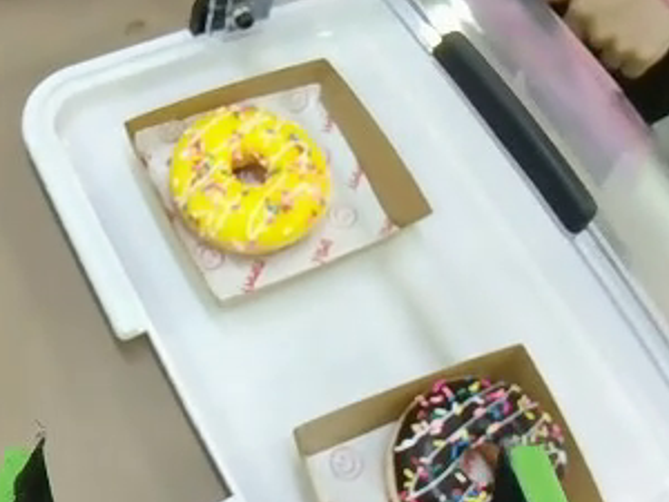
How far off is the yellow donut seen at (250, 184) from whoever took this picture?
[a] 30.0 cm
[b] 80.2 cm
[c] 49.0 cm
c

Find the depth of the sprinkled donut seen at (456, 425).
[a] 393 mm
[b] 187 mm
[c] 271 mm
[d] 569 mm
a

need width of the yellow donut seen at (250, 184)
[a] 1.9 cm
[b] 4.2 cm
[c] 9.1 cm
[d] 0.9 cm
c

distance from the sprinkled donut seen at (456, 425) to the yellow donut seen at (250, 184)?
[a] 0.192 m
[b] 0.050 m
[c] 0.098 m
a

